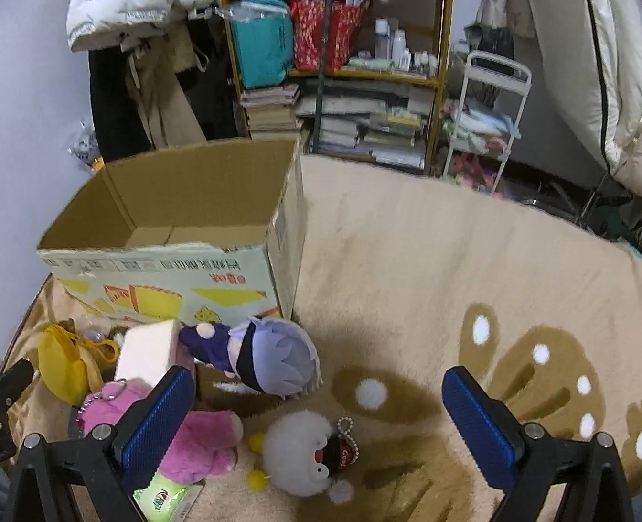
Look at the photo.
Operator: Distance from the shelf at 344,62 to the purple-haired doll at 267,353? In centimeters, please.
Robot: 93.0
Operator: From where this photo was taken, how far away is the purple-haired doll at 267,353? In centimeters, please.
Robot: 18.3
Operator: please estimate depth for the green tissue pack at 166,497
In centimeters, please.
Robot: 14.1
